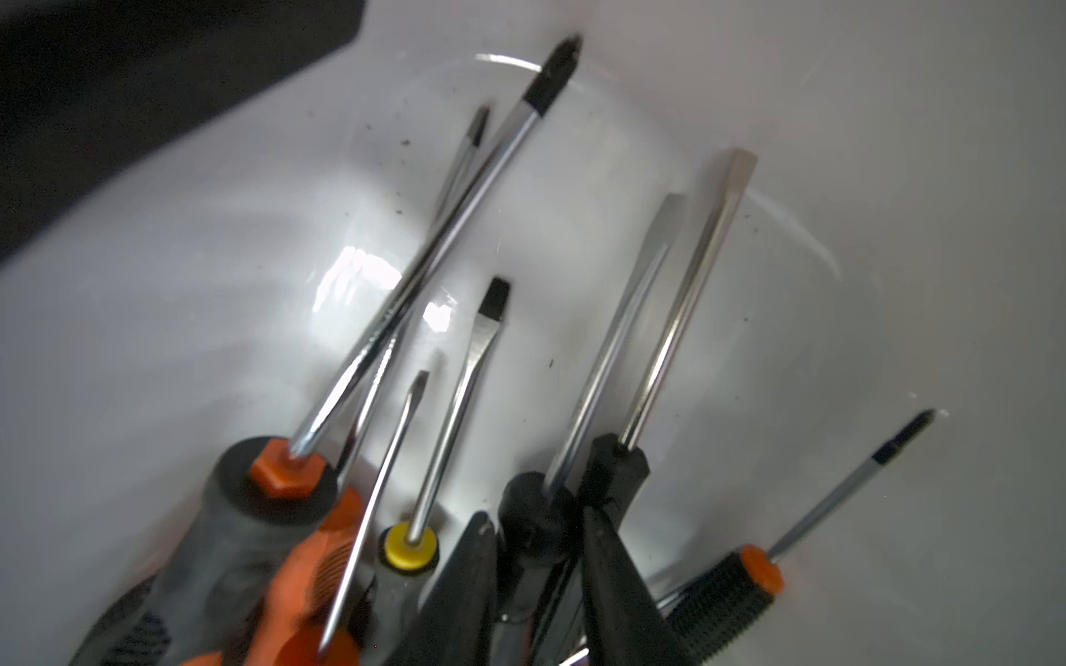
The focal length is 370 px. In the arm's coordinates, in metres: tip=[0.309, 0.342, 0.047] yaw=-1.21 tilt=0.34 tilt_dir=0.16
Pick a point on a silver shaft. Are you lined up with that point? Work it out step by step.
Silver shaft: pixel (416, 389)
Where the gripper would land: (528, 463)
Gap right in the image ≈ -0.037 m
Gap up in the image ≈ 0.027 m
Image right, in the arm's axes = (cos(yaw), sin(yaw)) = (cos(-1.21), sin(-1.21)) = (0.353, -0.936)
Image up, in the arm's axes = (-sin(yaw), cos(yaw)) = (0.936, 0.353)
Move = gap right × image right + gap up × image up = -0.037 × (0.353, -0.936) + 0.027 × (0.936, 0.353) = (0.012, 0.044) m
Target = tip + move = (0.309, 0.342) + (0.012, 0.044) = (0.321, 0.386) m
Distance to move = √(0.012² + 0.044²) = 0.046 m
Lined up (within 0.02 m)? 0.046 ≥ 0.02, so no
